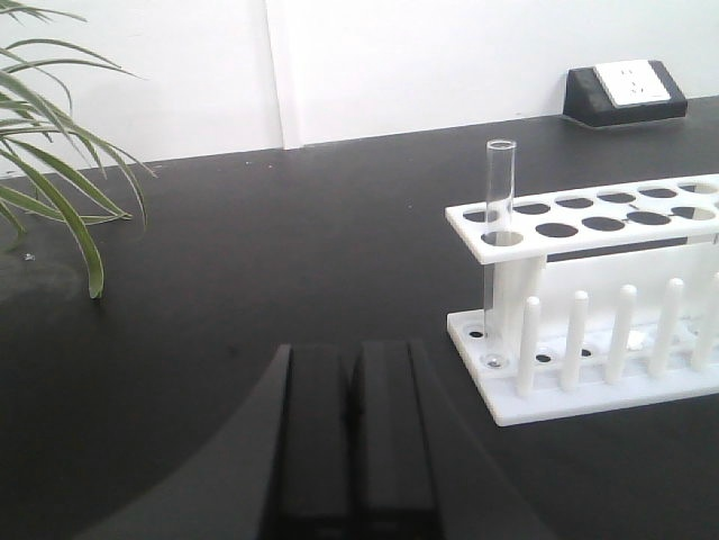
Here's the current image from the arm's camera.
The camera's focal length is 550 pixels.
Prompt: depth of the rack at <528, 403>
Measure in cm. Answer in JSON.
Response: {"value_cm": 33.5}

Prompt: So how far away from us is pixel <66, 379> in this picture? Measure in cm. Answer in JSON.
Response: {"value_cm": 39.3}

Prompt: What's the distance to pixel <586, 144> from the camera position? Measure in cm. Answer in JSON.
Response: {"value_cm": 75.7}

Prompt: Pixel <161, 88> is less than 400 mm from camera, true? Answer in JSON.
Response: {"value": false}

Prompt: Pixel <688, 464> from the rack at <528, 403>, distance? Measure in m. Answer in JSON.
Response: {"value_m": 0.085}

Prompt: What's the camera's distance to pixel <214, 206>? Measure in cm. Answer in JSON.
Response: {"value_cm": 65.1}

